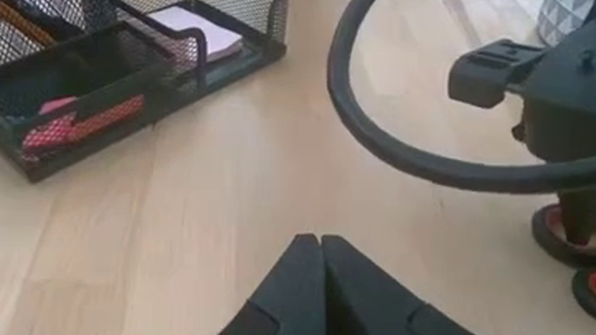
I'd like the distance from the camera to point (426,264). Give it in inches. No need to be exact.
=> 11in.
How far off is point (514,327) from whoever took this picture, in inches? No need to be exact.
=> 10in.
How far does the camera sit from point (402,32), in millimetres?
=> 456mm.
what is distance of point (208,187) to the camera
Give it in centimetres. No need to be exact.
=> 29cm.
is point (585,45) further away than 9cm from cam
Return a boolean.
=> True
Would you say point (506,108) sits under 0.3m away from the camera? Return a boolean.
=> False
